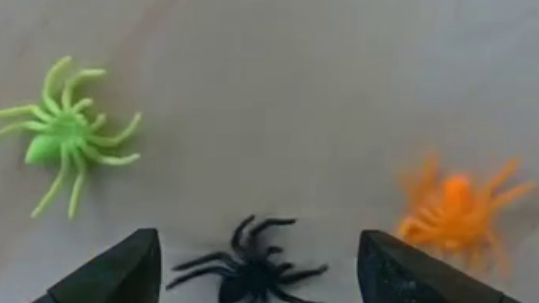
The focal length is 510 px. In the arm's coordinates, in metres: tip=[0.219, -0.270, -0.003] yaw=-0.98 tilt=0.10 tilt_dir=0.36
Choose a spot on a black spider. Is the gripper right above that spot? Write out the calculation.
Black spider: at (247, 275)
Spot straight below the gripper: (263, 245)
Gap right in the image: about -0.004 m
Gap up in the image: about -0.007 m
Image right, in the arm's axes = (cos(yaw), sin(yaw)) = (cos(-0.98), sin(-0.98)) = (0.557, -0.830)
Image up, in the arm's axes = (-sin(yaw), cos(yaw)) = (0.830, 0.557)
Move = gap right * image right + gap up * image up = -0.004 * (0.557, -0.830) + (-0.007) * (0.830, 0.557) = (-0.008, -0.001) m
Goal = tip + move = (0.219, -0.270) + (-0.008, -0.001) = (0.211, -0.271) m
Distance to move = sqrt((-0.008)^2 + (-0.001)^2) = 0.008 m
Lined up (within 0.02 m)? 0.008 < 0.02, so yes
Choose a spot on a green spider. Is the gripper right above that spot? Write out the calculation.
Green spider: at (63, 142)
Spot straight below the gripper: (263, 245)
Gap right in the image: about -0.044 m
Gap up in the image: about 0.025 m
Image right, in the arm's axes = (cos(yaw), sin(yaw)) = (cos(-0.98), sin(-0.98)) = (0.557, -0.830)
Image up, in the arm's axes = (-sin(yaw), cos(yaw)) = (0.830, 0.557)
Move = gap right * image right + gap up * image up = -0.044 * (0.557, -0.830) + 0.025 * (0.830, 0.557) = (-0.004, 0.050) m
Goal = tip + move = (0.219, -0.270) + (-0.004, 0.050) = (0.215, -0.220) m
Distance to move = sqrt((-0.004)^2 + 0.050^2) = 0.050 m
Lined up (within 0.02 m)? 0.050 >= 0.02, so no
